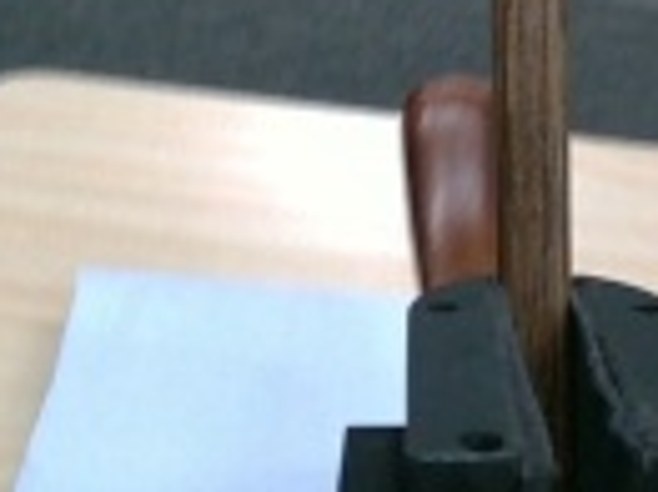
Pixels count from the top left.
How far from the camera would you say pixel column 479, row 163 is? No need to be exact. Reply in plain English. I'd estimate 17 centimetres.
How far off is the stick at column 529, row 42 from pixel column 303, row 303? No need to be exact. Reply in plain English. Approximately 19 centimetres.
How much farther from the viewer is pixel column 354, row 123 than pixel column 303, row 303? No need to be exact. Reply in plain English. My estimate is 8 centimetres.
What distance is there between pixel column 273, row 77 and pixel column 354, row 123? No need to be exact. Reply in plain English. Somewhere around 103 centimetres.
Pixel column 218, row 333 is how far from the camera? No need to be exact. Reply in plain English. Maybe 29 centimetres.
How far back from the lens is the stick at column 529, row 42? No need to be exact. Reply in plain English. The depth is 11 centimetres.
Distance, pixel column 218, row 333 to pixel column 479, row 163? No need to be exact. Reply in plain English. roughly 13 centimetres
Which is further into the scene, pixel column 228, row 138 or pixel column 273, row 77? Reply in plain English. Pixel column 273, row 77.
